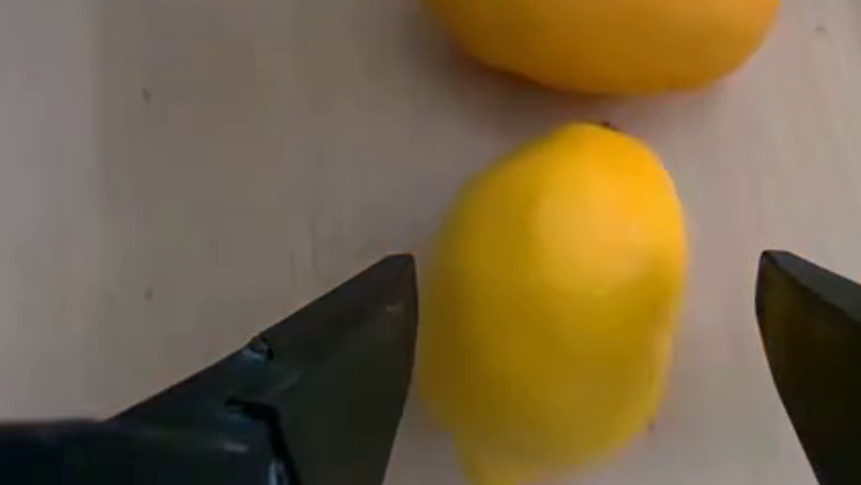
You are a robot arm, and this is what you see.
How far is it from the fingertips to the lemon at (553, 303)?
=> 0.5 cm
